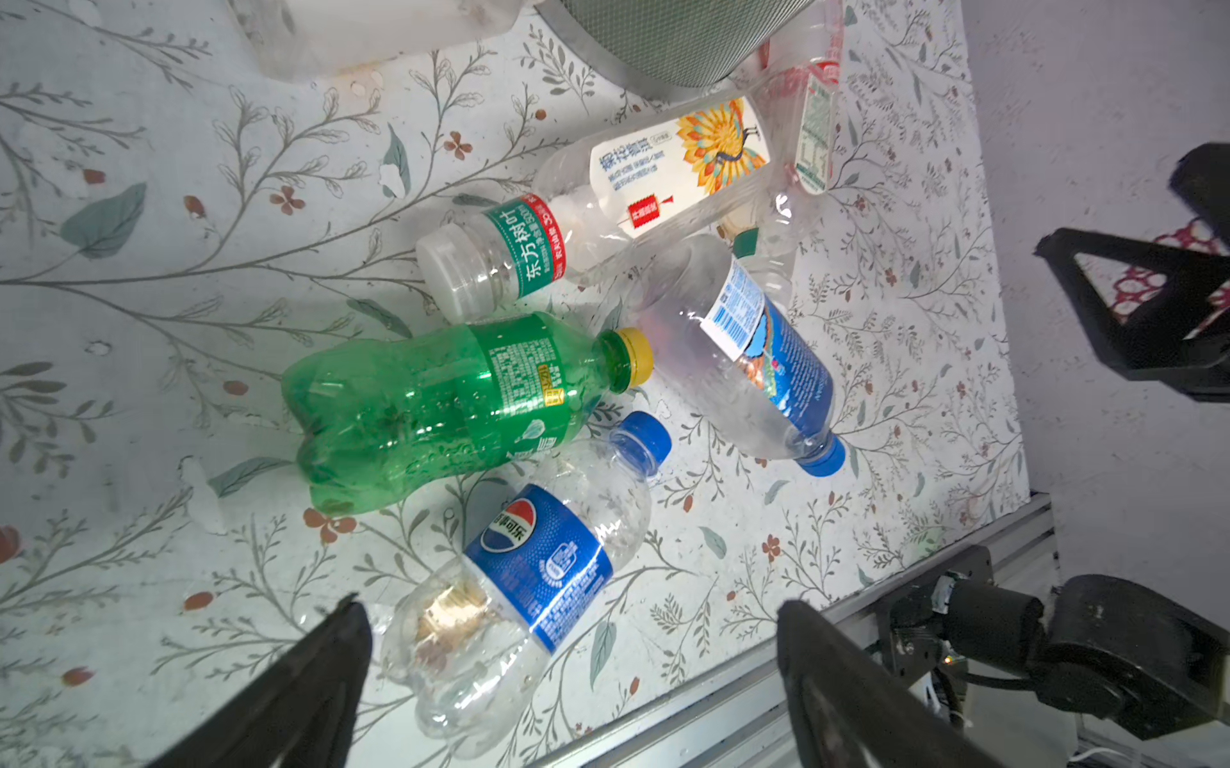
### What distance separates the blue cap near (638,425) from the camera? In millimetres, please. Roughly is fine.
About 227mm.

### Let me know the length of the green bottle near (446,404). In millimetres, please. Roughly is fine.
About 151mm.

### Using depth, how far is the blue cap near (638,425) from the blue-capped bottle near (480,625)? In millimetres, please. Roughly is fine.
About 114mm.

